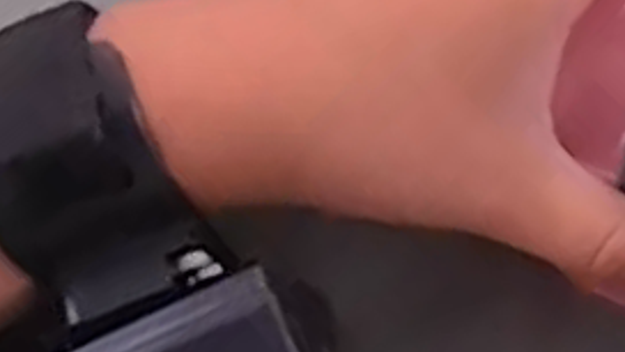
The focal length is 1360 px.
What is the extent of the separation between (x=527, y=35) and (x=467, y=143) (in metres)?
0.024

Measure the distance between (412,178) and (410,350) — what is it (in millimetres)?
58

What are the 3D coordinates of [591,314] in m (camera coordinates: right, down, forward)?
(0.064, 0.032, 0.311)

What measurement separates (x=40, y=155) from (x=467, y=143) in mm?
82

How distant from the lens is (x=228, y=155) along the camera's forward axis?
0.267 meters

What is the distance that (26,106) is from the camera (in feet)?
0.851

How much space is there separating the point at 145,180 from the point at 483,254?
8.4 centimetres

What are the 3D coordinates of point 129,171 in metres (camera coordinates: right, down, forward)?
(-0.035, -0.001, 0.261)

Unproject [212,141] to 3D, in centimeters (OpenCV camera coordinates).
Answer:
(-1.9, -0.7, 26.5)

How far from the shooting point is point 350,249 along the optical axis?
0.988 feet

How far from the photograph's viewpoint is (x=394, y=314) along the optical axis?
307 mm

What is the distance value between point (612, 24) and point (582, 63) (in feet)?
0.038

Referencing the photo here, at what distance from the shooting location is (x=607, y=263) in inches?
10.50

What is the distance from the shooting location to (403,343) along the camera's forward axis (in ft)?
1.013

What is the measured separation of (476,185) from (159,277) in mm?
67

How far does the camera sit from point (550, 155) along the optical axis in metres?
0.270

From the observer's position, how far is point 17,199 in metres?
0.260

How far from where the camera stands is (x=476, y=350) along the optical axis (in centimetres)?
31.1
